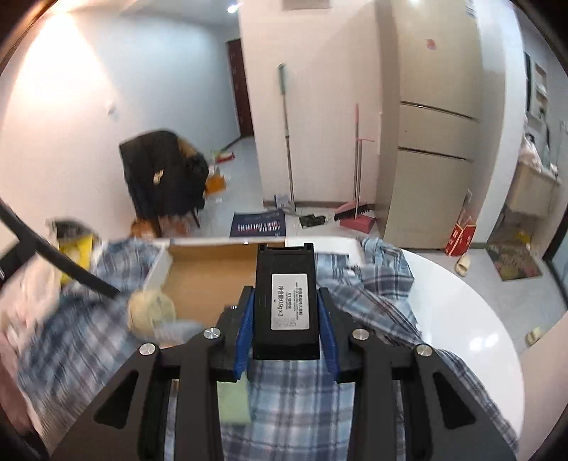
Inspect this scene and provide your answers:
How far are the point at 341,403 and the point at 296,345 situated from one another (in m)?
0.186

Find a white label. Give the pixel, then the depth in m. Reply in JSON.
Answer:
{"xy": [285, 298], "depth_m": 0.111}

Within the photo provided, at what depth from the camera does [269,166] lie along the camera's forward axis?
168.4cm

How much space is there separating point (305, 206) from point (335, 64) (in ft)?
3.876

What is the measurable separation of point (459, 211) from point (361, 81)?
1085mm

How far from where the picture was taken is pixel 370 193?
1.634 m

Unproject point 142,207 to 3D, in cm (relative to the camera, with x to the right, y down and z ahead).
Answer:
(-106.2, -22.0, 139.9)

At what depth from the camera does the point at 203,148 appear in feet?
9.648

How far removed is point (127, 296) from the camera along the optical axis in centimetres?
34.9

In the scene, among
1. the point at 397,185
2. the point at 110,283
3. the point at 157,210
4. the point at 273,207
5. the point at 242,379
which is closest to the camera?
the point at 242,379

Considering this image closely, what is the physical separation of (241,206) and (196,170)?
700mm

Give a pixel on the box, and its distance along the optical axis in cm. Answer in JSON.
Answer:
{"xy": [212, 279], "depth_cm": 36.4}

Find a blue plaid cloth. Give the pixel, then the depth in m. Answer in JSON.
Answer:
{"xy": [319, 407], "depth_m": 0.196}

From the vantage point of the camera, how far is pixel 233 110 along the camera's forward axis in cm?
368.9

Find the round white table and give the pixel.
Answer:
[472, 319]

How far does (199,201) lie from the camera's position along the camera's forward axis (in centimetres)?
160.6

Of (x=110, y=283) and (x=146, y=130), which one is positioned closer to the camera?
(x=110, y=283)

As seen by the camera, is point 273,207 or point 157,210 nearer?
point 157,210

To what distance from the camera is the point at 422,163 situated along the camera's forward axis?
3.155 ft

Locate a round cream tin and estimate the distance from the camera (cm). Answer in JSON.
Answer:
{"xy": [153, 310], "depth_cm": 25.3}

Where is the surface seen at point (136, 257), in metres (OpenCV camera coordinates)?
(-0.315, 0.045, 0.390)

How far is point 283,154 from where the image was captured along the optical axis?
1.598 m
